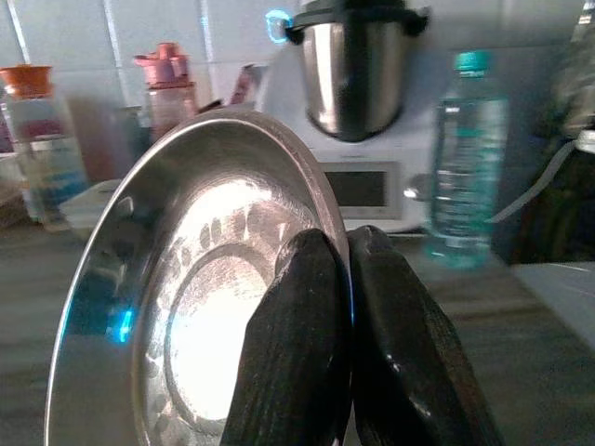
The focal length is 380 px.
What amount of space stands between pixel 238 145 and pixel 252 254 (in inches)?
1.75

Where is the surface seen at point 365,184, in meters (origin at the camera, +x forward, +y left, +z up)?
(0.484, -0.085, 0.042)

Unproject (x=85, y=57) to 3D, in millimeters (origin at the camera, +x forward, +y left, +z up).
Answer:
(718, 408, 306)

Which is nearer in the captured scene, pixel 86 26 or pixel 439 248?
pixel 439 248

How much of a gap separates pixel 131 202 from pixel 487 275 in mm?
338

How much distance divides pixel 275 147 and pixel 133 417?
0.147 meters

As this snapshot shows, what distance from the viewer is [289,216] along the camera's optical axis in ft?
0.471

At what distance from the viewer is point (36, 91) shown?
546mm

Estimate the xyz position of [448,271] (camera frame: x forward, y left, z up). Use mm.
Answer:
(390, -154, -56)

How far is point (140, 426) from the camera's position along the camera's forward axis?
175 mm

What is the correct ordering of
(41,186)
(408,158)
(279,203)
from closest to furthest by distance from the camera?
(279,203), (408,158), (41,186)

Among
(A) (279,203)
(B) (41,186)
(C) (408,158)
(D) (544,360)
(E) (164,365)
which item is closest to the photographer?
(A) (279,203)

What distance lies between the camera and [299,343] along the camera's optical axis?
6.0cm

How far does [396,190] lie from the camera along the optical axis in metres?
0.472

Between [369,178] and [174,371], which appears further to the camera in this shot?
[369,178]

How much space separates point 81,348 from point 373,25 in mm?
451

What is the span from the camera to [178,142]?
16.1 centimetres

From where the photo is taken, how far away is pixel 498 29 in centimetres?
66.4

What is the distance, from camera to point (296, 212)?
14.1 cm

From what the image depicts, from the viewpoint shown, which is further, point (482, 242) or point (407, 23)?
point (407, 23)

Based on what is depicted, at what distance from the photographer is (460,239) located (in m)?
0.398

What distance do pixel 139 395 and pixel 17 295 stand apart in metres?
0.335

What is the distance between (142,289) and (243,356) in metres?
0.153
